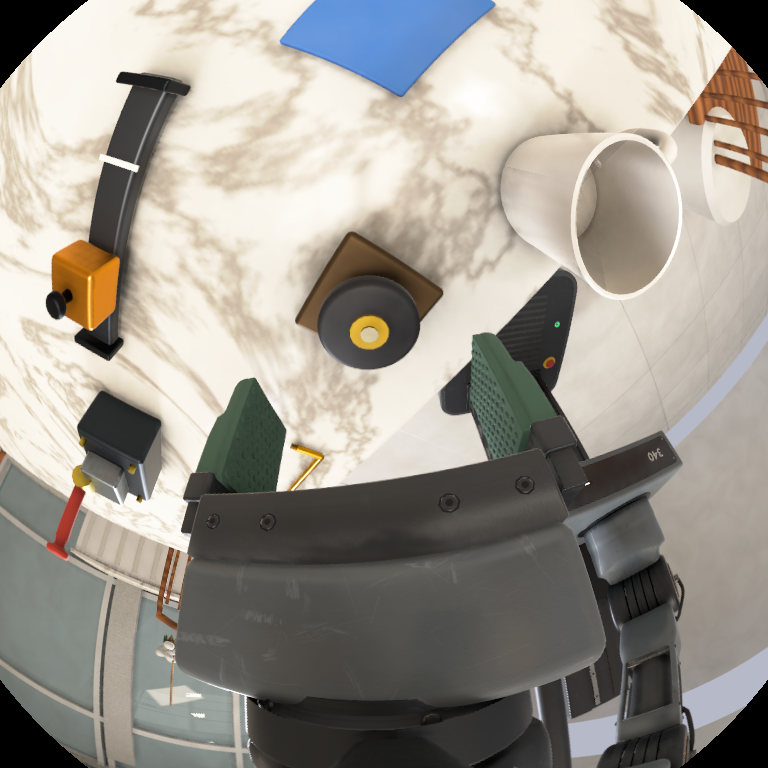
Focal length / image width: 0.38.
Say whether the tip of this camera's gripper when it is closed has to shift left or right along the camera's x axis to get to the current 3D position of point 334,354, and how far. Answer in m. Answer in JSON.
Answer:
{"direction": "left", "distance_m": 0.022}

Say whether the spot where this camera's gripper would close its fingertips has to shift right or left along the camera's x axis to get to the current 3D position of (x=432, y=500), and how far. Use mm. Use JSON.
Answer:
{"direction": "right", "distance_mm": 18}

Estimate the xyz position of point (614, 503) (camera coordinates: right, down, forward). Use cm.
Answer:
(33.5, 17.4, 30.7)

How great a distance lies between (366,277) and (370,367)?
0.185 ft

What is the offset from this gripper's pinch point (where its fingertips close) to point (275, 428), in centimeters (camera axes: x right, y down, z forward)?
(-4.5, 2.0, 0.2)

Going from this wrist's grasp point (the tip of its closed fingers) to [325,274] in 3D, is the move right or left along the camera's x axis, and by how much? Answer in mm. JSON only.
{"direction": "left", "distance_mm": 29}

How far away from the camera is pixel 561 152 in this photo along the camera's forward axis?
83mm

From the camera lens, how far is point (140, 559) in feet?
3.629

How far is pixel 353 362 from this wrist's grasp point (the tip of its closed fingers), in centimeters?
5.0

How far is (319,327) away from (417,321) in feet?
0.182

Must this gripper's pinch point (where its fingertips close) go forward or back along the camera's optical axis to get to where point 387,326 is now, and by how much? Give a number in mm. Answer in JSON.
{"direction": "forward", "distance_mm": 30}

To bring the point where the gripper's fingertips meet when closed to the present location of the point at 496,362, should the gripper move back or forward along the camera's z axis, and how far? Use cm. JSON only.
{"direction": "back", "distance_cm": 3.1}

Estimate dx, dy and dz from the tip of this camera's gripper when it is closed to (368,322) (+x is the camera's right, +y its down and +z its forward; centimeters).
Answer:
(-0.1, -3.5, 2.6)

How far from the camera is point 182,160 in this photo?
110mm

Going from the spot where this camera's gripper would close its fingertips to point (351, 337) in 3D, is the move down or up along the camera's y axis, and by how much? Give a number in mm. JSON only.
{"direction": "up", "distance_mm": 28}

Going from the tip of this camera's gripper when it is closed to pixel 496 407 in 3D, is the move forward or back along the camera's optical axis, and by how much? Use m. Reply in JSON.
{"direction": "back", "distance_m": 0.034}

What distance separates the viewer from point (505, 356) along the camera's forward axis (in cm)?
10.1

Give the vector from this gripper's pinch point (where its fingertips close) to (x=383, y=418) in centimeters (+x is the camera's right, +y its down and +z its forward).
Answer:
(0.7, 3.0, 13.8)

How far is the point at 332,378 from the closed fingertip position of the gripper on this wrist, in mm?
108

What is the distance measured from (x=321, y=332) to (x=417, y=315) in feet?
0.181
